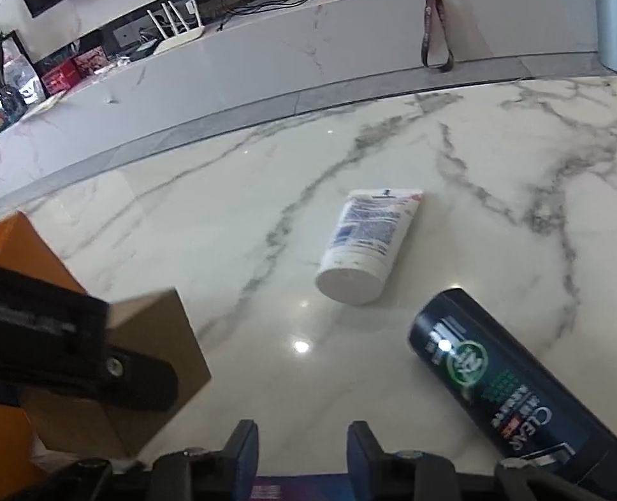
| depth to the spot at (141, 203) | 49.6 centimeters |
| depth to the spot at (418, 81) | 150.1 centimeters |
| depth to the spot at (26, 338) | 10.2 centimeters |
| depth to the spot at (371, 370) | 25.6 centimeters |
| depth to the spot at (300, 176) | 43.2 centimeters |
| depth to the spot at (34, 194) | 193.1 centimeters |
